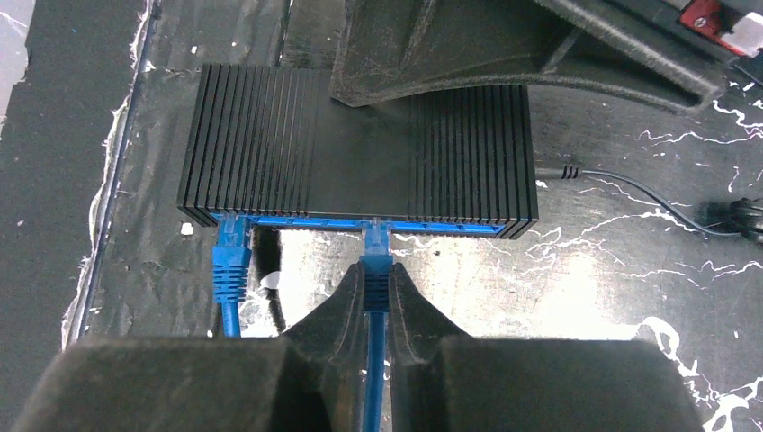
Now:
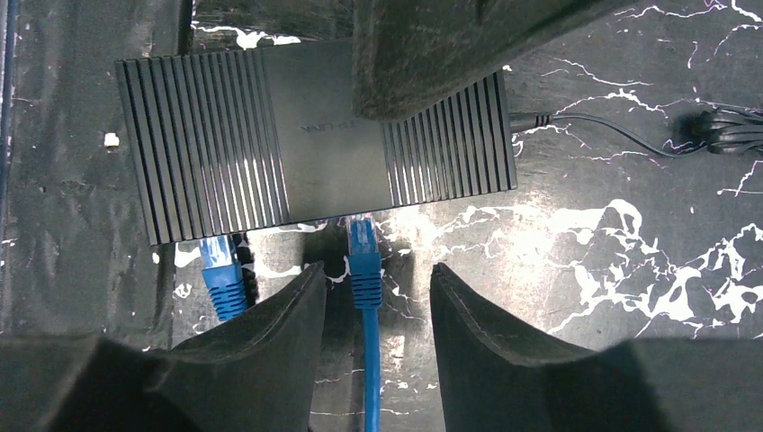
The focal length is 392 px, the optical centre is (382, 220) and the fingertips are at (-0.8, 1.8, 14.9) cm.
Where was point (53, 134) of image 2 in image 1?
[142, 221]
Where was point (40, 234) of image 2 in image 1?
[119, 305]
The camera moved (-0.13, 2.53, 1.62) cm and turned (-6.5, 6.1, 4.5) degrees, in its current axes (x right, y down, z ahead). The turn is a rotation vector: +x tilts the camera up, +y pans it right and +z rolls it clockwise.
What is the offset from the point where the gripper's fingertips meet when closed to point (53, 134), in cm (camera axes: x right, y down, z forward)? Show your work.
Match in image 1: (142, 221)
Lens distortion: small
Corrected for the turn = (142, 221) rotated by (6.5, -6.1, -4.5) degrees = (78, 197)
Shift in y = 197 − 134 = 63 px
Pixels from centre = 197 − 220 = -23 px
Depth = (focal length × move down − pixels from centre × move ahead) ÷ shift = (392 × 2.53 − (-23) × 1.62) ÷ 63 = (991.76 − (-37.26)) ÷ 63 = 1029.02 ÷ 63 = 16.3 cm
Right of the camera ≈ -13.9 cm
Down from the camera ≈ -3.6 cm
From the fingertips = (right, down, depth) − fingertips = (-13.9, -3.6, 16.3) − (-0.8, 1.8, 14.9) = (-13.1, -5.4, 1.4) cm
Between the fingers? no
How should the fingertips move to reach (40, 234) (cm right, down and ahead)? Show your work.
Match in image 1: (119, 305)
Lens distortion: small
Corrected for the turn = (119, 305) rotated by (6.5, -6.1, -4.5) degrees = (67, 287)
Shift in y = 287 − 234 = 53 px
Pixels from centre = 287 − 220 = 67 px
Depth = (focal length × move down − pixels from centre × move ahead) ÷ shift = (392 × 2.53 − 67 × 1.62) ÷ 53 = (991.76 − 108.54) ÷ 53 = 883.22 ÷ 53 = 16.7 cm
Right of the camera ≈ -14.8 cm
Down from the camera ≈ 0.6 cm
From the fingertips = (right, down, depth) − fingertips = (-14.8, 0.6, 16.7) − (-0.8, 1.8, 14.9) = (-14.0, -1.2, 1.8) cm
Between the fingers? no
